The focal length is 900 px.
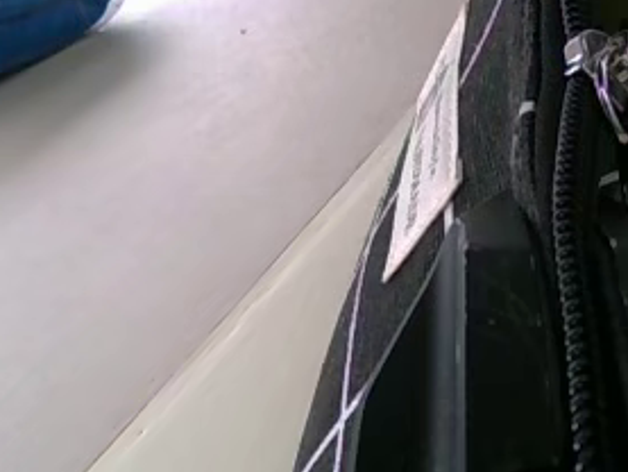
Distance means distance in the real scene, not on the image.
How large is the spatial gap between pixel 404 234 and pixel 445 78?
0.104ft

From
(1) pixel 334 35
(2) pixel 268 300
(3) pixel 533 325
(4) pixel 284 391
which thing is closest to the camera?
(3) pixel 533 325

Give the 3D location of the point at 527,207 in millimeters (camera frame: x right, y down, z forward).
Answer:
(20, -3, 84)

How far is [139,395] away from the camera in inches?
9.56

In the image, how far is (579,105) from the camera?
0.09 meters

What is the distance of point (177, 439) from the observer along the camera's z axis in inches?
8.89

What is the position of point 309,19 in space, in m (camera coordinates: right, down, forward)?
(-0.002, -0.101, 0.419)

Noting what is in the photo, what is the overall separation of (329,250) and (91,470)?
8.6 cm

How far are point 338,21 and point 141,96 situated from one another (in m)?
0.09

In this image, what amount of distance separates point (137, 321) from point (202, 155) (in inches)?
3.50

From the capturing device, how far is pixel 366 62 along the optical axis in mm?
361

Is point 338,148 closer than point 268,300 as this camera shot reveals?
No

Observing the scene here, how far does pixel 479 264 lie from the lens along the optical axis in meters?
0.07

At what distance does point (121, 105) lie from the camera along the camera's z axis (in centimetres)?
40.3

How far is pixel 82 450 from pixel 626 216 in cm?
18.3

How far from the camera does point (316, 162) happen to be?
311mm

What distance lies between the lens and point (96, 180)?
1.153ft

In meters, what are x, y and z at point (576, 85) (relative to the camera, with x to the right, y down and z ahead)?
(0.028, -0.016, 0.092)

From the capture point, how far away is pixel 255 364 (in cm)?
23.8

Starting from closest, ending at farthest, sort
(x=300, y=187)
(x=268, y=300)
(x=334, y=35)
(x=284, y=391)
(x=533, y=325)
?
1. (x=533, y=325)
2. (x=284, y=391)
3. (x=268, y=300)
4. (x=300, y=187)
5. (x=334, y=35)

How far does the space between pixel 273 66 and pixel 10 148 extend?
116 millimetres

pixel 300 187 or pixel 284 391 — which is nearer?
pixel 284 391

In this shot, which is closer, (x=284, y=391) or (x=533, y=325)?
(x=533, y=325)
